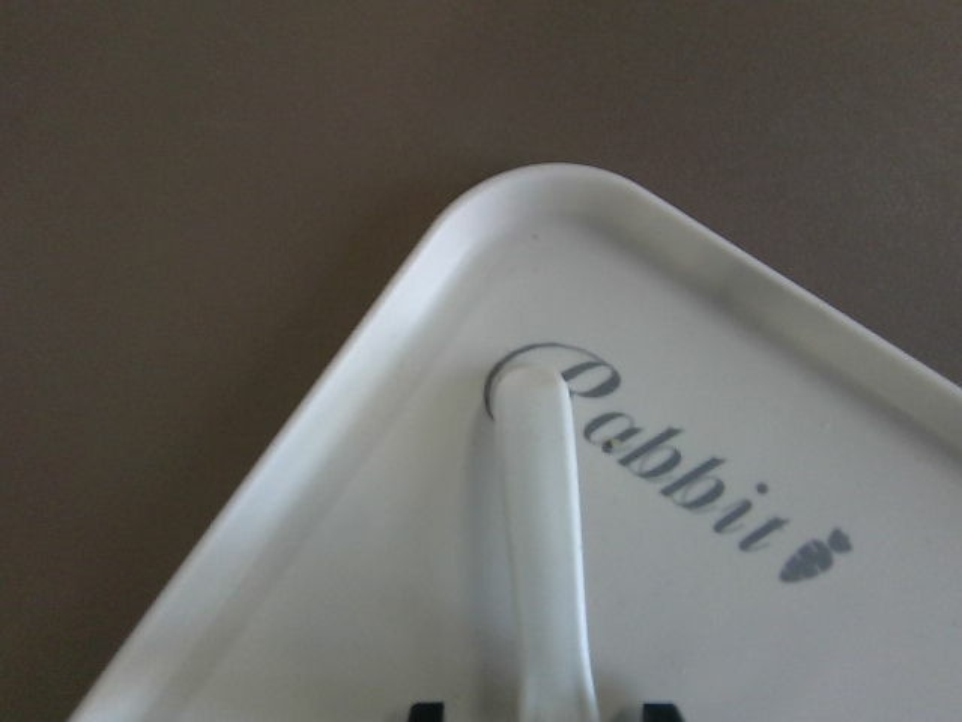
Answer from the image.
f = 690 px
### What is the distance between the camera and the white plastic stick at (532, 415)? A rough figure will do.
About 16 cm.

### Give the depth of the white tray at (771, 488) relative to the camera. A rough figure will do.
About 16 cm.

